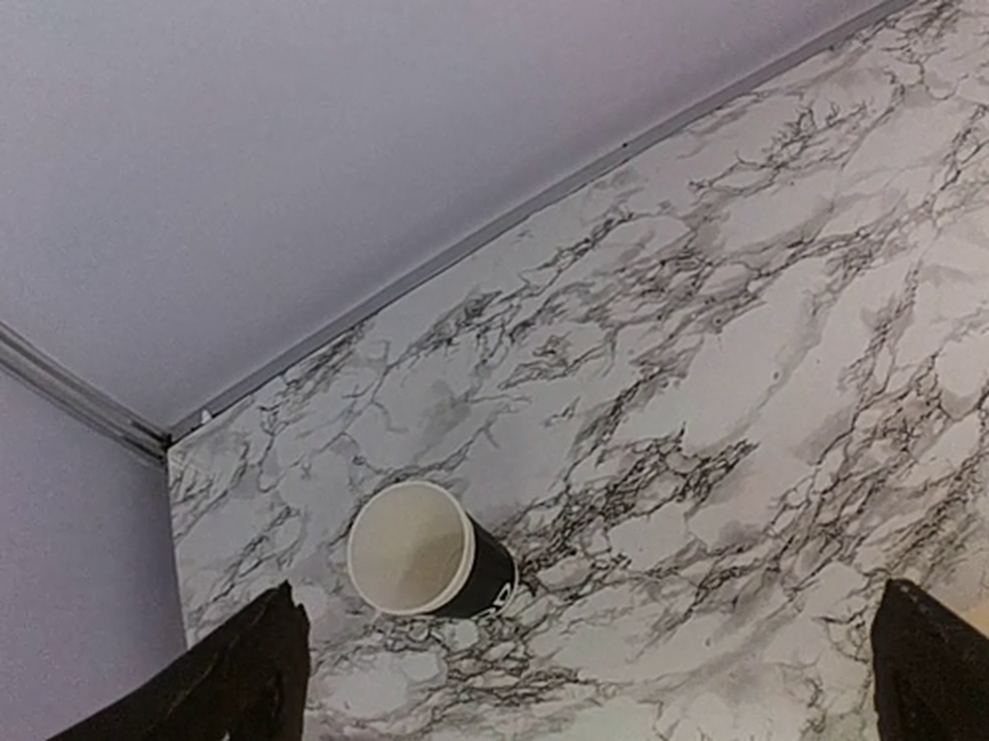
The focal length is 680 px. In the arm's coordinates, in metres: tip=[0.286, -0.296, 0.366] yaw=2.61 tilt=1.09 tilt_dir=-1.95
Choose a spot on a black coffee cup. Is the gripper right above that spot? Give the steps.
Black coffee cup: pixel (420, 558)
Spot straight below the gripper: (755, 685)
Gap right in the picture ≈ -0.188 m
Gap up in the picture ≈ 0.082 m
Picture right, in the arm's axes = (cos(yaw), sin(yaw)) = (cos(2.61), sin(2.61)) = (-0.862, 0.507)
Picture up, in the arm's axes = (-sin(yaw), cos(yaw)) = (-0.507, -0.862)
Move = gap right * picture right + gap up * picture up = -0.188 * (-0.862, 0.507) + 0.082 * (-0.507, -0.862) = (0.120, -0.166) m
Target = tip + move = (0.286, -0.296) + (0.120, -0.166) = (0.406, -0.462) m
Length of the move = sqrt(0.120^2 + (-0.166)^2) = 0.205 m
Lined up (within 0.02 m)? 0.205 >= 0.02, so no
